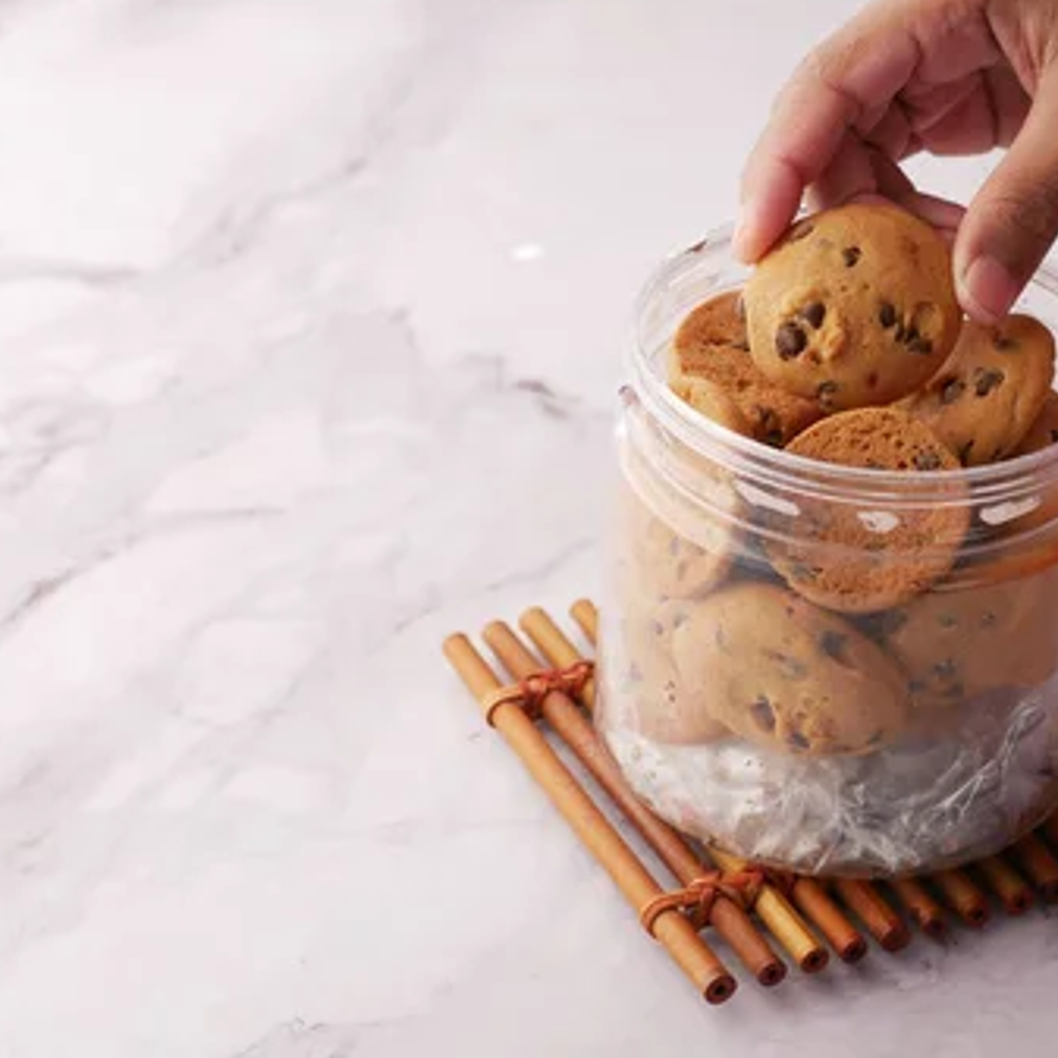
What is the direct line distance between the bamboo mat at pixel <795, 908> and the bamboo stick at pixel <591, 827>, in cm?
4.8 cm

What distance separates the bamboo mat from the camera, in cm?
78.4 cm

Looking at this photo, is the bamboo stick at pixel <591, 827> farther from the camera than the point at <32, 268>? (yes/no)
no

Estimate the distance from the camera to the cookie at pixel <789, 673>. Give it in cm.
75.1 cm

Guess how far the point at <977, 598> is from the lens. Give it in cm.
75.3 cm

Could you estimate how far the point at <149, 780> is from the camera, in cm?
81.1 cm

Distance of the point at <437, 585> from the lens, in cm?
87.2 cm

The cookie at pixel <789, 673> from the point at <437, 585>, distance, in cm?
14.5 cm

